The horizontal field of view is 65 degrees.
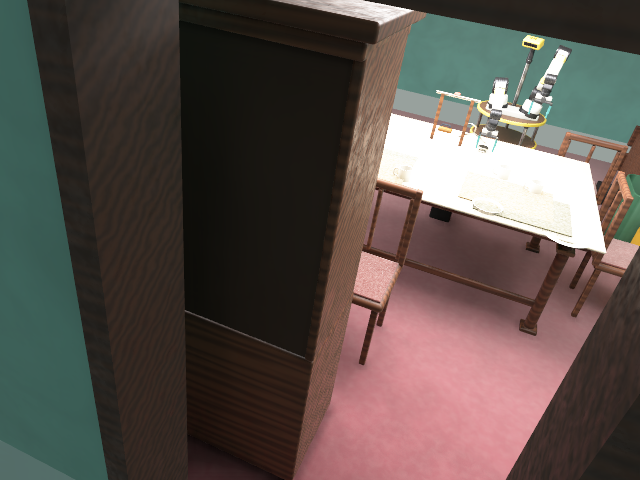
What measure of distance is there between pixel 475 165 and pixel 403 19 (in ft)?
7.726

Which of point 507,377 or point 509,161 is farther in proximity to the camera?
point 509,161

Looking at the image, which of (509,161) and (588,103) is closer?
(509,161)

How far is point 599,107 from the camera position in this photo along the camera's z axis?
6.905 meters

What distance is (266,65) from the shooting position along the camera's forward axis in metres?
1.323

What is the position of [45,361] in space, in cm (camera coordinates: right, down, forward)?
(-78.5, 34.7, 143.1)

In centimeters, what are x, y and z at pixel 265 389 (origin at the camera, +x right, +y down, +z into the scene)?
(-21.2, 58.2, 195.0)

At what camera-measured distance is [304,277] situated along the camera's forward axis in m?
1.616

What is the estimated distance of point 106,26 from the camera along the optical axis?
2.902 ft

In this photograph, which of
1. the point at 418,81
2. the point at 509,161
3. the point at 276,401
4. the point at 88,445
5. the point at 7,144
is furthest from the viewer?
the point at 418,81

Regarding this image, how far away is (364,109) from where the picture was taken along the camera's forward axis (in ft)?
4.433

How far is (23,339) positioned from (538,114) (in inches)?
158.40

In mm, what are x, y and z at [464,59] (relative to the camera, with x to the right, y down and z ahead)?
(2095, -2616, 7258)

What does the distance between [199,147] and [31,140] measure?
557mm

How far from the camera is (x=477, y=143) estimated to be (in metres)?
3.746

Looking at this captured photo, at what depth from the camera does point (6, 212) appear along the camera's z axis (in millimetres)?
1171

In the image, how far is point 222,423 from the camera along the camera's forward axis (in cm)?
216.8

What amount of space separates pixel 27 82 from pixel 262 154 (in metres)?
0.638

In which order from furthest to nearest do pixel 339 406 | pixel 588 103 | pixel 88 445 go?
pixel 588 103 → pixel 339 406 → pixel 88 445

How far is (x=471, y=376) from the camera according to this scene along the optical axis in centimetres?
286.6

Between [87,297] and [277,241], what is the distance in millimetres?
610

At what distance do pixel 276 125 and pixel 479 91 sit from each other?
6.745 m

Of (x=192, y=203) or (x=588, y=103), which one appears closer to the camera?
(x=192, y=203)
